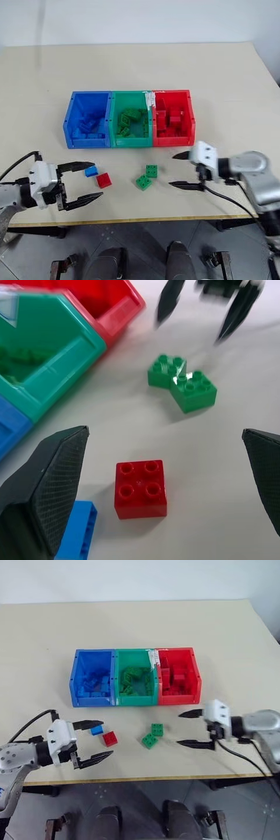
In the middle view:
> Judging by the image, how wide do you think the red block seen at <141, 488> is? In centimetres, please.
approx. 3.2 centimetres
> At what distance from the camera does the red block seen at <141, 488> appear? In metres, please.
approx. 0.146 metres
